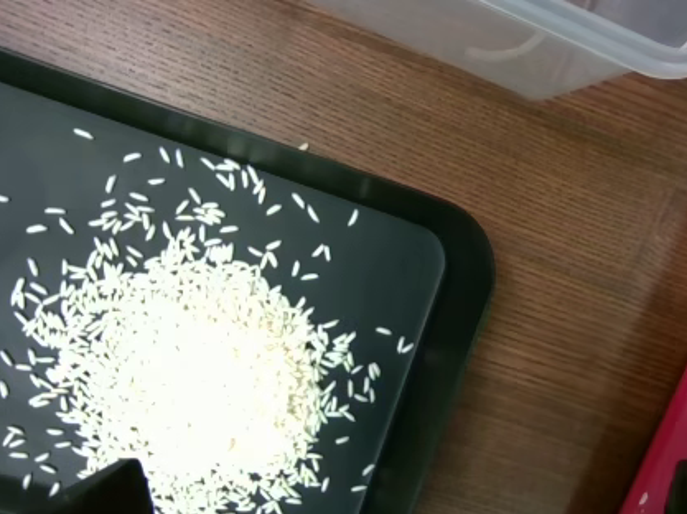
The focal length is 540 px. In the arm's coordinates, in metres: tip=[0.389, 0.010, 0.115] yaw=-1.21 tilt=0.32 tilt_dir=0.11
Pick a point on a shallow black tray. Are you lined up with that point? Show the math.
Shallow black tray: pixel (457, 297)
Going straight down, the gripper lands at: (385, 336)
Offset right in the image: about 0.028 m
Offset up in the image: about 0.016 m
Image right, in the arm's axes = (cos(yaw), sin(yaw)) = (cos(-1.21), sin(-1.21)) = (0.353, -0.936)
Image up, in the arm's axes = (-sin(yaw), cos(yaw)) = (0.936, 0.353)
Move = offset right * image right + offset up * image up = 0.028 * (0.353, -0.936) + 0.016 * (0.936, 0.353) = (0.025, -0.021) m
Goal = tip + move = (0.389, 0.010) + (0.025, -0.021) = (0.414, -0.011) m
Distance to move = sqrt(0.025^2 + (-0.021)^2) = 0.033 m
Lined up (within 0.02 m)? 0.033 >= 0.02, so no
